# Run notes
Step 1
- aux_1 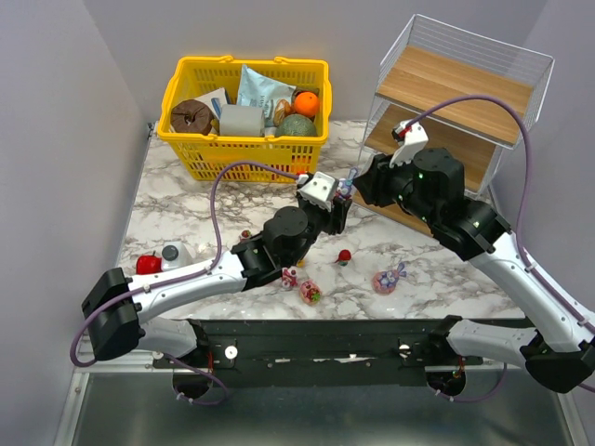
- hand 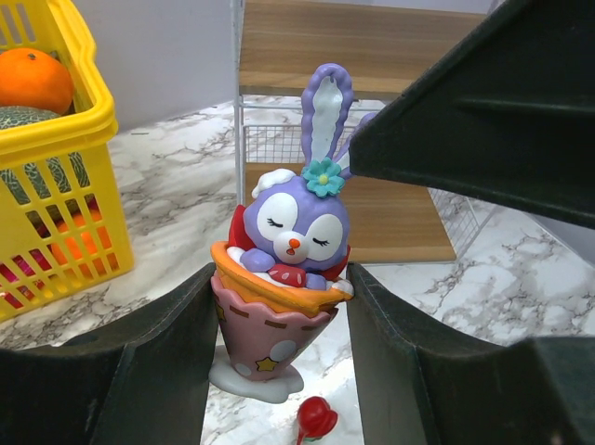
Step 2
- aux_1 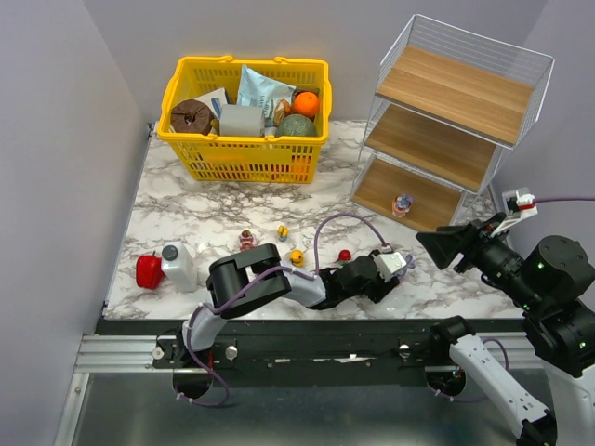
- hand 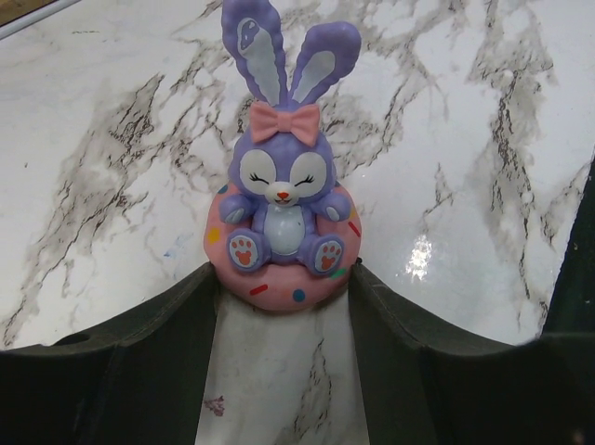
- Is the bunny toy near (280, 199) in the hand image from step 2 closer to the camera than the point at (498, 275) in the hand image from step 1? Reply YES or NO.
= YES.
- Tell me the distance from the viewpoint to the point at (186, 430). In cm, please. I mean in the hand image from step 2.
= 10.4
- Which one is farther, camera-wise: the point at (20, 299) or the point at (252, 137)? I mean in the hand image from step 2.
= point at (20, 299)
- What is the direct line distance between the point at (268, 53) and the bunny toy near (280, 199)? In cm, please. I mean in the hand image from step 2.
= 4.4
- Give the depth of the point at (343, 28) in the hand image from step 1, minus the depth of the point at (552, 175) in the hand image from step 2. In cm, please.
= 20.1
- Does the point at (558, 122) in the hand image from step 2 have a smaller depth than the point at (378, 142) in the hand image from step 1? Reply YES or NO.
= NO.
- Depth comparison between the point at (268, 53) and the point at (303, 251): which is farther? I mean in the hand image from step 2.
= point at (303, 251)
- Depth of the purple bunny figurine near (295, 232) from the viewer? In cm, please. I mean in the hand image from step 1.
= 11.7
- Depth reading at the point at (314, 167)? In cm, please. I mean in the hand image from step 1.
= 12.0
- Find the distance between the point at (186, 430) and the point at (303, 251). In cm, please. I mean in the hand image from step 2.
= 6.5
